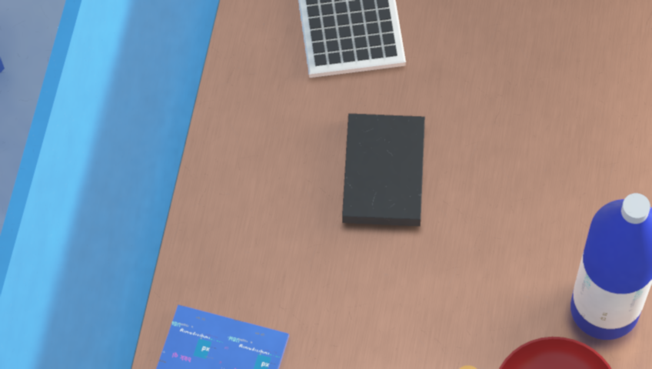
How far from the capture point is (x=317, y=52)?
98.95 inches

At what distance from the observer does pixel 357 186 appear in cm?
242.2

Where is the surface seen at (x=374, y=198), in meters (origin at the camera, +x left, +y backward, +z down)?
(-0.063, -2.414, 0.018)

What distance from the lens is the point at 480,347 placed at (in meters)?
2.35

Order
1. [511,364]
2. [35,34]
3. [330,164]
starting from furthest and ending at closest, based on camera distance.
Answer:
[35,34]
[330,164]
[511,364]

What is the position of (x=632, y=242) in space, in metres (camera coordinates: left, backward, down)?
(-0.345, -2.115, 0.065)

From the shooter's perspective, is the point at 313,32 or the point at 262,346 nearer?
the point at 262,346

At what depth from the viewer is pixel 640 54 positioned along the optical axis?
251.9 cm

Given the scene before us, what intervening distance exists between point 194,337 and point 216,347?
0.100ft

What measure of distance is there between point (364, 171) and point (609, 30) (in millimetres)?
399

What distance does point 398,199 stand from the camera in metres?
2.41

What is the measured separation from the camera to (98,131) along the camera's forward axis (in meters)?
2.58

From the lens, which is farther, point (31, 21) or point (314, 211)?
point (31, 21)

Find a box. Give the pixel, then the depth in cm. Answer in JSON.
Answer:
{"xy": [384, 170], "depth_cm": 243.1}

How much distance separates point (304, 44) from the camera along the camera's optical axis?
253.8 cm

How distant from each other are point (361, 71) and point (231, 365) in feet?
1.47

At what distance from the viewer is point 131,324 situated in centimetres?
303.1

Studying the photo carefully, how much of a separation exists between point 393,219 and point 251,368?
0.27m
